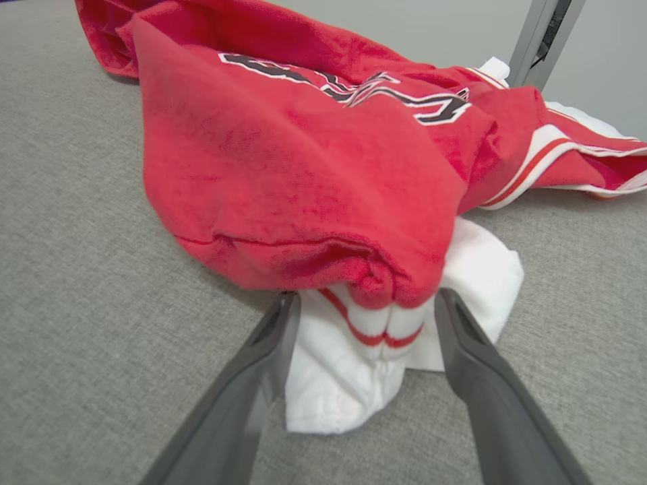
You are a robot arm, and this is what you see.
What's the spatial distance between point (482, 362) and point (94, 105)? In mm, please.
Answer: around 247 millimetres
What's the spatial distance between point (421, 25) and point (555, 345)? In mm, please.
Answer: around 605 millimetres
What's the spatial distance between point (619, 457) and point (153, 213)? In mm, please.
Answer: around 193 millimetres
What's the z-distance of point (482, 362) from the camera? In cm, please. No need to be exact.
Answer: around 7 centimetres
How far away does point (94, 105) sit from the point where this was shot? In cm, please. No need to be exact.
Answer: around 21 centimetres
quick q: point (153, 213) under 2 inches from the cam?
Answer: no
